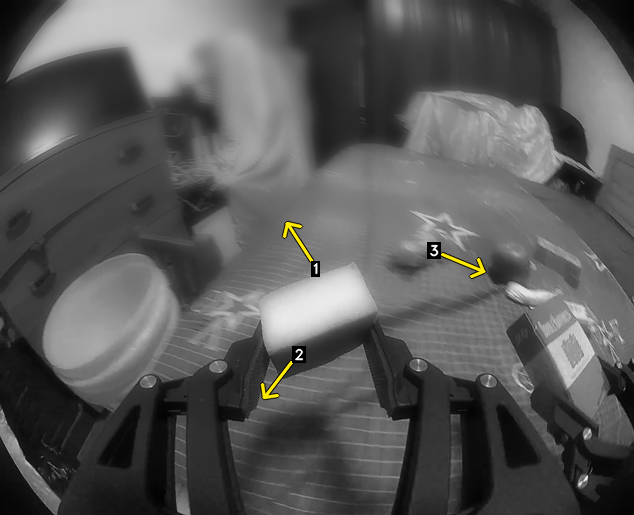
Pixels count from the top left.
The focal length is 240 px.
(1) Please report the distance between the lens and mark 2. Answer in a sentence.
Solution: The distance from the camera to mark 2 is 17.6cm.
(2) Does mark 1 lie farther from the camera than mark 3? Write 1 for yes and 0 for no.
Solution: 1
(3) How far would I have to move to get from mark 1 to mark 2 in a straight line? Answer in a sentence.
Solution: The distance separating mark 1 and mark 2 is roughly 32.6cm.
